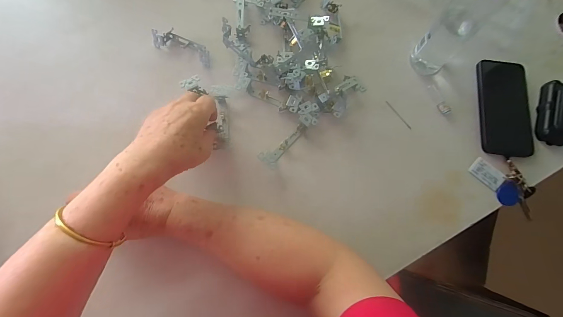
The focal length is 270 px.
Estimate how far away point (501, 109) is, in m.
0.432
